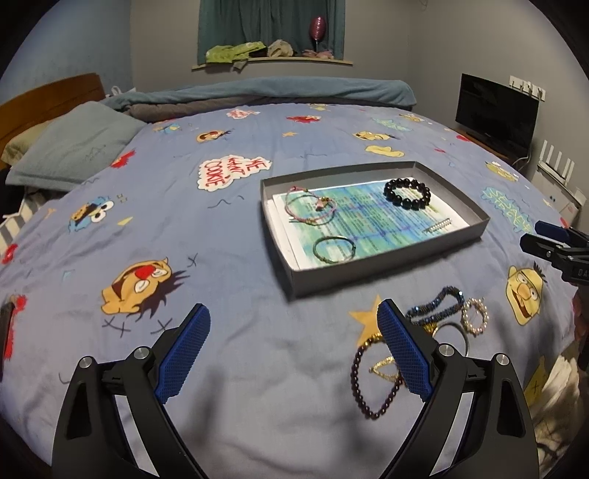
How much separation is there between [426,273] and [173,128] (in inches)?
37.18

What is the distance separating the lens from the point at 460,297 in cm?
19.1

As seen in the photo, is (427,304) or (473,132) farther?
(473,132)

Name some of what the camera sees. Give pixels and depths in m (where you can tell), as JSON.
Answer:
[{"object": "blue cartoon-print cover", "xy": [221, 258], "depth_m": 0.246}, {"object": "grey shallow tray", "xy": [331, 282], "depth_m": 0.206}, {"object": "rolled blanket", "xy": [276, 88], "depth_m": 0.991}, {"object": "dark red bead bracelet", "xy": [368, 391]}, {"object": "TV", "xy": [497, 111]}, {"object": "blue beaded bracelet", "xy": [436, 303]}]

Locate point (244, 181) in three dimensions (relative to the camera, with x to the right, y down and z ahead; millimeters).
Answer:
(-88, -108, 381)

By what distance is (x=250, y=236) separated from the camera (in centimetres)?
27.5

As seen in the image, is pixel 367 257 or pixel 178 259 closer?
pixel 367 257

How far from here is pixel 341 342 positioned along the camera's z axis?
0.18 metres

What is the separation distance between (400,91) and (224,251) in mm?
1390

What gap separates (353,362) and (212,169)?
423mm

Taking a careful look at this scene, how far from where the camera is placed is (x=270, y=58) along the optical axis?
167.7 cm

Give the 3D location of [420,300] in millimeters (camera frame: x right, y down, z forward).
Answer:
(127, 57, 198)

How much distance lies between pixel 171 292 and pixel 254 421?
14.8 cm

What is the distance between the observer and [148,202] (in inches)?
13.45

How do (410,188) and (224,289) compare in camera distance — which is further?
(410,188)

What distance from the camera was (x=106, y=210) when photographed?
32.6cm

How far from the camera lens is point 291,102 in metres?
1.03

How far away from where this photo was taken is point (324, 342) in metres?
0.18
